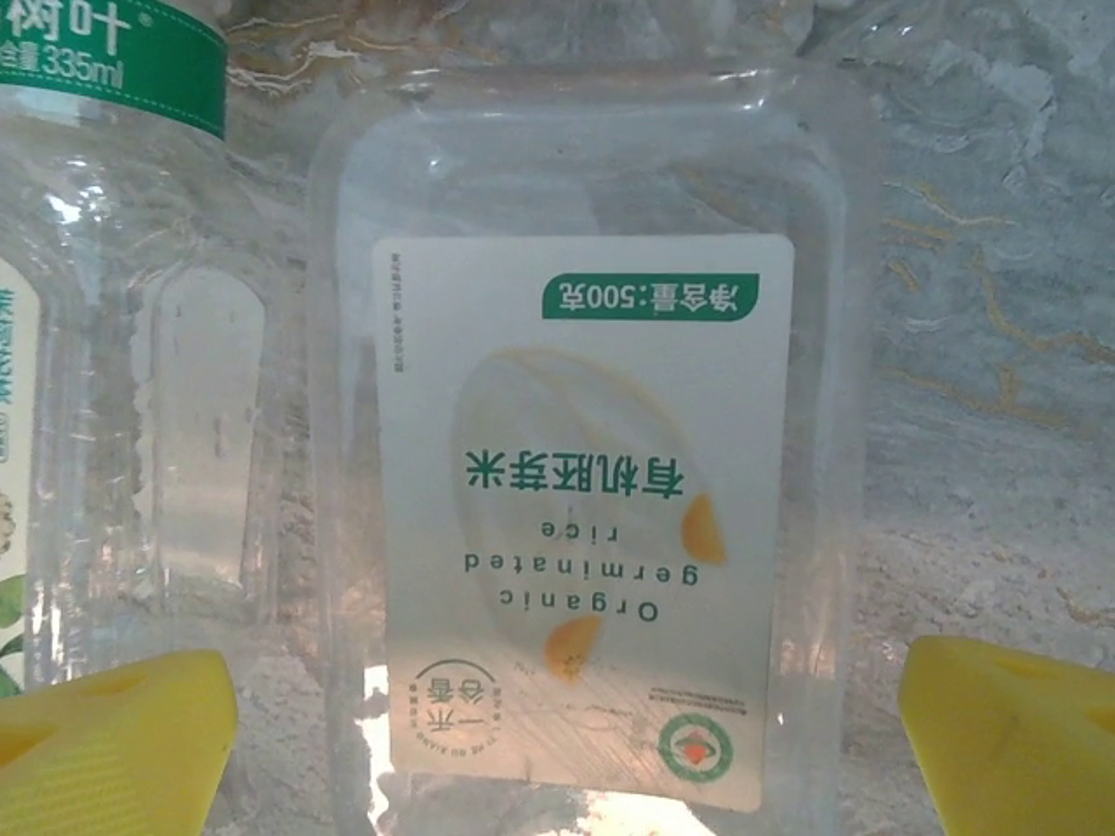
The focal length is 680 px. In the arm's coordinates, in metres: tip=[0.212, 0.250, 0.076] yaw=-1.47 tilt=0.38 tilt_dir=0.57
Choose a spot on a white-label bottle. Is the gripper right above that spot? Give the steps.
White-label bottle: at (584, 523)
Where the gripper would land: (610, 557)
Offset right in the picture ≈ -0.005 m
Offset up in the picture ≈ 0.008 m
Picture right, in the arm's axes = (cos(yaw), sin(yaw)) = (cos(-1.47), sin(-1.47)) = (0.101, -0.995)
Picture up, in the arm's axes = (-sin(yaw), cos(yaw)) = (0.995, 0.101)
Move = offset right · picture right + offset up · picture up = -0.005 · (0.101, -0.995) + 0.008 · (0.995, 0.101) = (0.007, 0.006) m
Goal = tip + move = (0.212, 0.250) + (0.007, 0.006) = (0.219, 0.256) m
Distance to move = √(0.007² + 0.006²) = 0.009 m
Lined up (within 0.02 m)? 0.009 < 0.02, so yes
